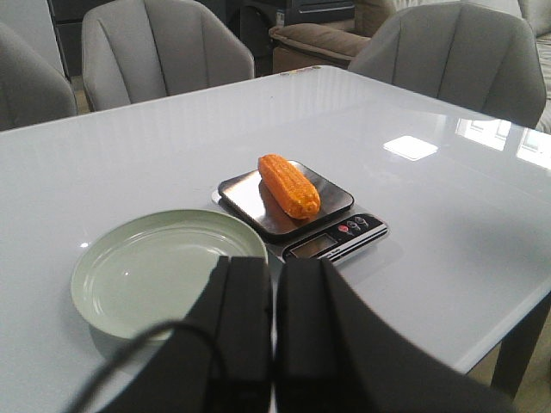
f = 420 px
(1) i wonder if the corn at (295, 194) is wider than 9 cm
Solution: No.
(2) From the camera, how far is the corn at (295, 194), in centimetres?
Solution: 48.1 cm.
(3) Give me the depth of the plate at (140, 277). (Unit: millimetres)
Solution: 455 mm.
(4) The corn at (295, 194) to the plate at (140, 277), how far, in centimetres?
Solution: 19.2 cm.
